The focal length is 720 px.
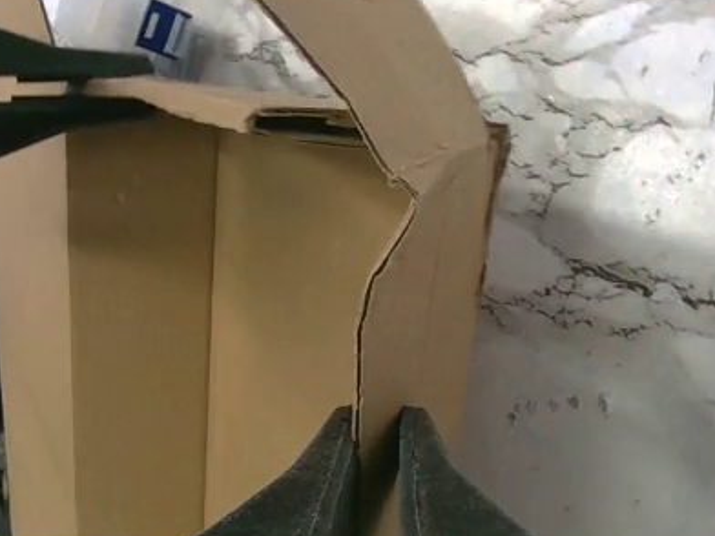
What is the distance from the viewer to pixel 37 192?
0.31 metres

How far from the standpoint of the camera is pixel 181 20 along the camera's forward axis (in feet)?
1.33

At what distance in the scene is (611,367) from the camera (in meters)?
0.21

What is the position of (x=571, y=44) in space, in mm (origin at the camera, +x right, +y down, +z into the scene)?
(73, -75, 243)

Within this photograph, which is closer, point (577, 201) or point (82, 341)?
point (577, 201)

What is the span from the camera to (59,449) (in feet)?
1.04

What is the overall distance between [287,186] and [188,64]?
198 mm

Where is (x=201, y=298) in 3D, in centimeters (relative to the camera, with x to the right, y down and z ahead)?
(-6.8, 1.4, 32.2)

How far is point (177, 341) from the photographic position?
321 mm

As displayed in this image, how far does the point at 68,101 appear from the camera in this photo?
24.0cm

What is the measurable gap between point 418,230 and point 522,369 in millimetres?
121

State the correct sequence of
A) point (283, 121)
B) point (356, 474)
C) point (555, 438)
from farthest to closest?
point (555, 438)
point (283, 121)
point (356, 474)

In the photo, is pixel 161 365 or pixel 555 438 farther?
pixel 161 365

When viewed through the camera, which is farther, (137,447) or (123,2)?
(123,2)

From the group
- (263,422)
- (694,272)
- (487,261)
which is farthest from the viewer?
(263,422)

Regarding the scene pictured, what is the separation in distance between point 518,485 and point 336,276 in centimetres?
9.4

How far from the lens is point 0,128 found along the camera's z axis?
22.1 cm

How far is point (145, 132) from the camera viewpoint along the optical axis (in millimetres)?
295

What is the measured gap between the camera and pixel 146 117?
0.27 m

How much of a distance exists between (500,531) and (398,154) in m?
0.08

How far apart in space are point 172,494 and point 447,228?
235 mm

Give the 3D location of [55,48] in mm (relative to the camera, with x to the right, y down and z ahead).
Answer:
(-93, -68, 235)
